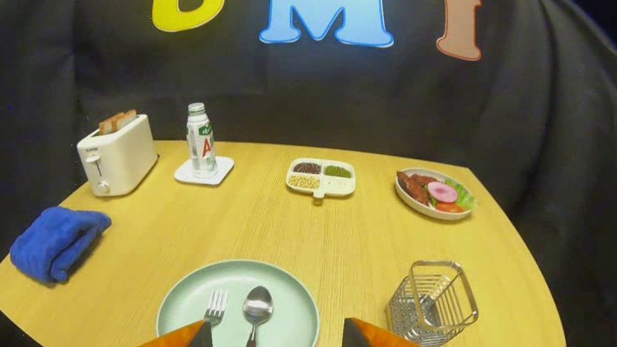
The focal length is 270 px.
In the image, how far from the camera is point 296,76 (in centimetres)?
59.1

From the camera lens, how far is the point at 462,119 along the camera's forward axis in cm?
60.3

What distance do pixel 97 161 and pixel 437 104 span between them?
751 millimetres

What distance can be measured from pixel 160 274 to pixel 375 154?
562 millimetres

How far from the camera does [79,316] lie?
192 mm

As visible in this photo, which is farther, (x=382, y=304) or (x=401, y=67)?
(x=401, y=67)

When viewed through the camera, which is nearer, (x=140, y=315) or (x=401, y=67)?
(x=140, y=315)

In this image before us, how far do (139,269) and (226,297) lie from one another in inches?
5.59

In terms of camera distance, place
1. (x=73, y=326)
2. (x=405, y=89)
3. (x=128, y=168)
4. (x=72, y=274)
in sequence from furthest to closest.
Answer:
(x=405, y=89)
(x=128, y=168)
(x=72, y=274)
(x=73, y=326)

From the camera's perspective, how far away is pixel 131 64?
0.556 m

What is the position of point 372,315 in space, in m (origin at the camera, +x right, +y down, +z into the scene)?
(0.080, 0.181, 0.264)

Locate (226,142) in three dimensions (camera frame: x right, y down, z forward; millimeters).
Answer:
(-207, -98, 674)

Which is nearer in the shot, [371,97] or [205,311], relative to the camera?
[205,311]

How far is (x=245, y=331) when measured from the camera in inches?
8.72

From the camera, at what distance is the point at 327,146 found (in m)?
0.670

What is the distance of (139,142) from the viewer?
45.9cm

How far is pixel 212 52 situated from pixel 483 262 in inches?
28.74

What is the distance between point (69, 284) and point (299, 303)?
0.321 meters

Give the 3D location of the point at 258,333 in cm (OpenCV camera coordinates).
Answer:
(-4.7, 18.3, 22.3)

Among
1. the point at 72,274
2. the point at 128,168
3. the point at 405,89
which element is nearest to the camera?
the point at 72,274

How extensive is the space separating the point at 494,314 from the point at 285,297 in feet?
0.969

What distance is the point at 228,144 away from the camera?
666 millimetres

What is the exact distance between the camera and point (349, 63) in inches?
22.44
